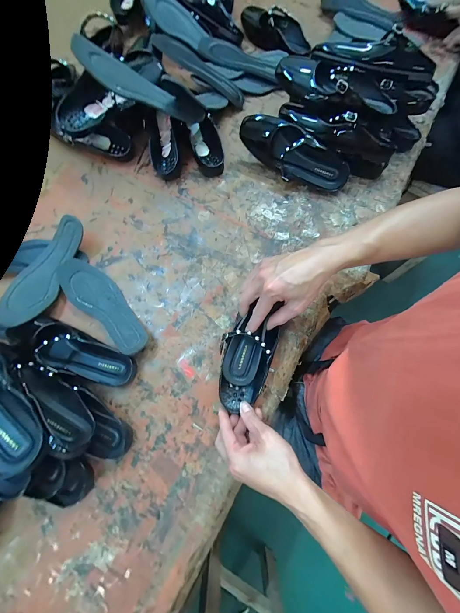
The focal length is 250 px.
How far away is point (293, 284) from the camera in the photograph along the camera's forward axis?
0.32 meters

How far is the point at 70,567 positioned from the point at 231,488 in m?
0.25

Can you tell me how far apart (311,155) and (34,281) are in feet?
1.88

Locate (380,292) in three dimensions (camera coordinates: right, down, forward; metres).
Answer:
(0.511, -0.047, 0.841)

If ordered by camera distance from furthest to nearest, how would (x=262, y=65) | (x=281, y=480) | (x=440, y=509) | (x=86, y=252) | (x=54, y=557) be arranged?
(x=262, y=65), (x=86, y=252), (x=54, y=557), (x=281, y=480), (x=440, y=509)

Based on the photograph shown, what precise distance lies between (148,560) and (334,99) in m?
0.80

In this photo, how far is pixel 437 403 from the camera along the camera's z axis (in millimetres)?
218

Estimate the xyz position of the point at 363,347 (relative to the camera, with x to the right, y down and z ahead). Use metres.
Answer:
(0.201, 0.062, 0.373)

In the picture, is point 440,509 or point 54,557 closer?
point 440,509

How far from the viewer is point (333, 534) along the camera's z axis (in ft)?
0.88

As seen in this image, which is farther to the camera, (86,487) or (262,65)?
(262,65)

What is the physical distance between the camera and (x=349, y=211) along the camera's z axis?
0.49 metres

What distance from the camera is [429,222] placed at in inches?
12.32

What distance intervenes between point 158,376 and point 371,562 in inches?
13.78

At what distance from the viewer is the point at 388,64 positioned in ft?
1.45

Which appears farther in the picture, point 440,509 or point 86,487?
point 86,487

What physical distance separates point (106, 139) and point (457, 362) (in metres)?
0.70

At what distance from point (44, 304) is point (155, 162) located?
0.34 metres

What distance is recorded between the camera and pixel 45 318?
1.433ft

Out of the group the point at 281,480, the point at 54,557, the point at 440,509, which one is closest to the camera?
the point at 440,509

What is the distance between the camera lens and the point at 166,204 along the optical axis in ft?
1.68

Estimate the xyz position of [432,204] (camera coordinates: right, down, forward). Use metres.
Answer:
(0.260, -0.131, 0.317)

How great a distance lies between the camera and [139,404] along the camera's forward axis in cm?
41.3
